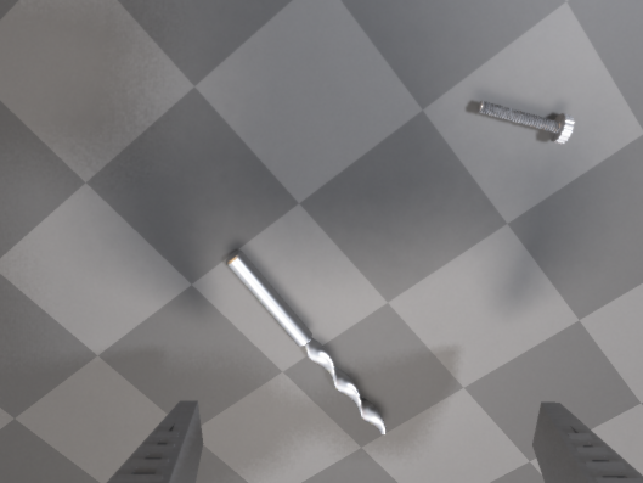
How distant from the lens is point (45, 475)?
7.80 inches

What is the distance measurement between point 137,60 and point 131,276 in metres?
0.06

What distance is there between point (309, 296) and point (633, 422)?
0.370 feet

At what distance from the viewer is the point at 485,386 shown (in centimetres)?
18.1

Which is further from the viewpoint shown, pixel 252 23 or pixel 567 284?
pixel 567 284

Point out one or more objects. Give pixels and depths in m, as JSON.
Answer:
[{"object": "bolt", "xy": [554, 127], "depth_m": 0.139}]

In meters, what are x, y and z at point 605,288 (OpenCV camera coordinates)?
(0.080, 0.013, 0.165)

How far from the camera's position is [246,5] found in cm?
13.1

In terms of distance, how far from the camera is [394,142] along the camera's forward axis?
5.74 inches

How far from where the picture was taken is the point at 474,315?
0.17 meters

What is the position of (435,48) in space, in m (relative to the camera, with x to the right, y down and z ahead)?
(0.027, -0.046, 0.136)

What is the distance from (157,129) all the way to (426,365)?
10.3cm

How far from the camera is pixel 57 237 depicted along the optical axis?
0.16 metres

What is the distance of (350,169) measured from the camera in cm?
14.9

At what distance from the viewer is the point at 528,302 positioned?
167 millimetres

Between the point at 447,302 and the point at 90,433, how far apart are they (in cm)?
12.2
